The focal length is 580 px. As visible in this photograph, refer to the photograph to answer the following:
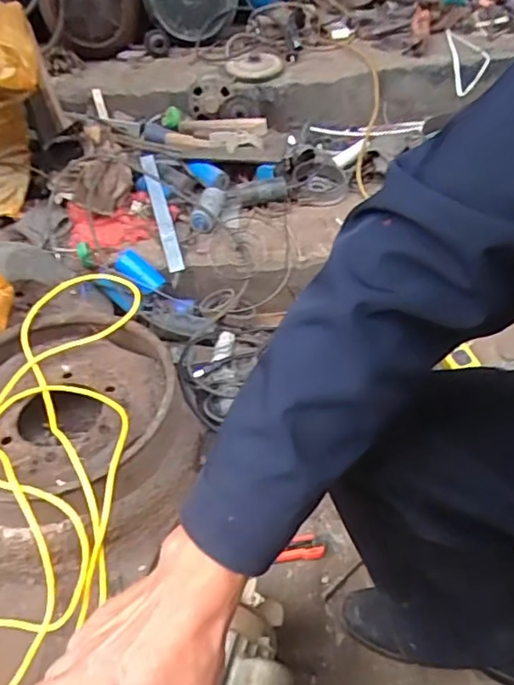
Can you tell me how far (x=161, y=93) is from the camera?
154.0cm

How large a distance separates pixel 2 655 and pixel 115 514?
0.751 feet

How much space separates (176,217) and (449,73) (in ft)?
2.630

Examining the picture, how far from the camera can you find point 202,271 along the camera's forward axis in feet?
3.984

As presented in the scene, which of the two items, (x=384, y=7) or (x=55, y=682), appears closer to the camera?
(x=55, y=682)

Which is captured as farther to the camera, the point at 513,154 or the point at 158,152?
the point at 158,152

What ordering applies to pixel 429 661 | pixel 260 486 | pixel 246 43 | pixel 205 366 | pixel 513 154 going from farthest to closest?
1. pixel 246 43
2. pixel 205 366
3. pixel 429 661
4. pixel 260 486
5. pixel 513 154

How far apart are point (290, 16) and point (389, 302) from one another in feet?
5.132

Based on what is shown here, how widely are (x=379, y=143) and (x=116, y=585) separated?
1.109 m

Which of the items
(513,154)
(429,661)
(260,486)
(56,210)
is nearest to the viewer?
(513,154)

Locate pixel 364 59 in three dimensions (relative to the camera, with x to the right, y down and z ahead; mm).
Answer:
(278, -728, 1490)

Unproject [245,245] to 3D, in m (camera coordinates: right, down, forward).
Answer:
(-0.023, -0.204, 1.211)

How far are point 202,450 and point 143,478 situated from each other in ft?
0.509

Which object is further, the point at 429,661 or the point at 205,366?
the point at 205,366

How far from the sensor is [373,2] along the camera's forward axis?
1.742 meters

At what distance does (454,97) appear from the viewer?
5.004 feet

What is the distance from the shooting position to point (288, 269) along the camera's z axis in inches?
47.71

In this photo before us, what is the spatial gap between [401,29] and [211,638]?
168.9 cm

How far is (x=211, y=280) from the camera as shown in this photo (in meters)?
1.226

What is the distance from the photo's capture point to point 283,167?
1299 millimetres

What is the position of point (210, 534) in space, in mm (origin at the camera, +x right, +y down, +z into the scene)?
(-27, 112, 335)

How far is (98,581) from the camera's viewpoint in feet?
2.764

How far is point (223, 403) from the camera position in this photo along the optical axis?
41.39 inches
